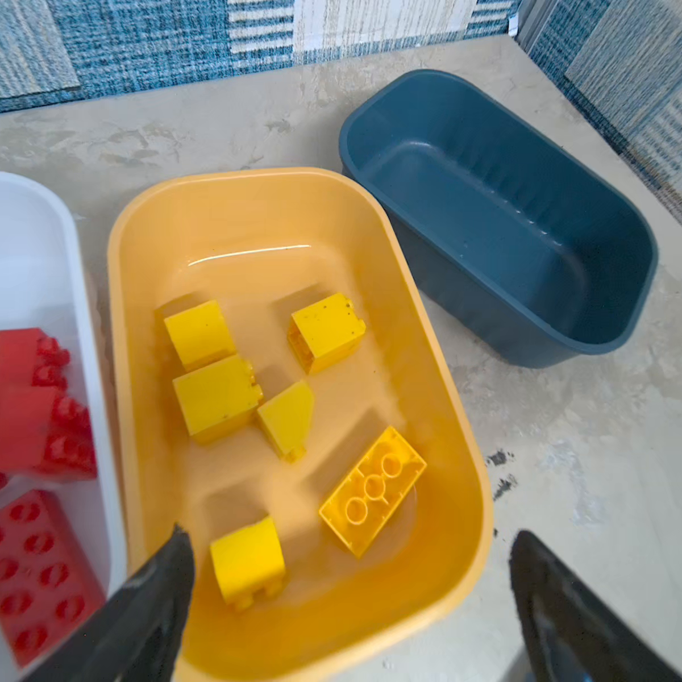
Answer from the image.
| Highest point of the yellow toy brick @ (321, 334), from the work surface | 1.4 inches |
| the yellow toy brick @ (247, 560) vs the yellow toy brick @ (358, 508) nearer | the yellow toy brick @ (247, 560) |
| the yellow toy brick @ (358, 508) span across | 1.3 inches |
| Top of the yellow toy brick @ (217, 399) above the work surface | 1.4 inches |
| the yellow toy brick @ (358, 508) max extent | 2.5 inches |
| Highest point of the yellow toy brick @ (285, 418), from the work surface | 1.4 inches |
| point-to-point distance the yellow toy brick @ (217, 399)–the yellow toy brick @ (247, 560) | 3.1 inches |
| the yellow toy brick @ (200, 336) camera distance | 9.0 inches |
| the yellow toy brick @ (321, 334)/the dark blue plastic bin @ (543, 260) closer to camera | the yellow toy brick |
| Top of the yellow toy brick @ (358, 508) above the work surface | 1.0 inches |
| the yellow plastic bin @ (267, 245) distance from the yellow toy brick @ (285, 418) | 5.2 inches |
